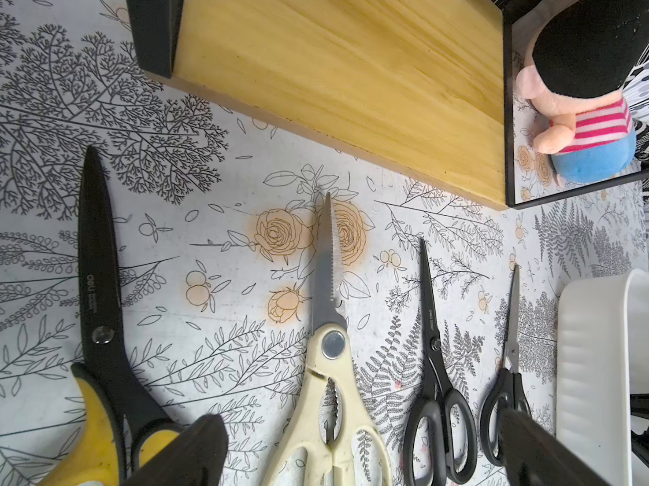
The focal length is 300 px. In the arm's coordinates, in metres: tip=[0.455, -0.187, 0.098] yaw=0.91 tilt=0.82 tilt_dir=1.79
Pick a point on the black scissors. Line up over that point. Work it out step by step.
Black scissors: at (506, 395)
Spot straight below the gripper: (271, 372)
Offset right in the image ≈ 0.210 m
Offset up in the image ≈ -0.043 m
Image right, in the arm's axes = (cos(yaw), sin(yaw)) = (cos(0.91), sin(0.91)) = (0.614, 0.790)
Image up, in the arm's axes = (-sin(yaw), cos(yaw)) = (-0.790, 0.614)
Move = offset right × image right + offset up × image up = 0.210 × (0.614, 0.790) + (-0.043) × (-0.790, 0.614) = (0.163, 0.139) m
New position = tip + move = (0.455, -0.187) + (0.163, 0.139) = (0.618, -0.048) m
Distance to move = √(0.163² + 0.139²) = 0.214 m
Lined up already (within 0.02 m)? 0.214 ≥ 0.02, so no
